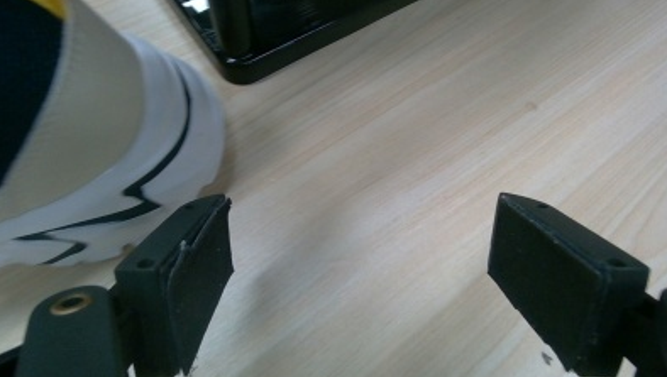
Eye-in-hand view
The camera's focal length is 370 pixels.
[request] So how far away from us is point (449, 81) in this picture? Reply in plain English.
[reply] Point (449, 81) appears at a camera distance of 188 mm.
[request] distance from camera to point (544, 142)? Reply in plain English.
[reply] The depth of point (544, 142) is 179 mm.
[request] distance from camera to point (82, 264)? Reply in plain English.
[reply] Judging by eye, point (82, 264) is 138 mm from the camera.
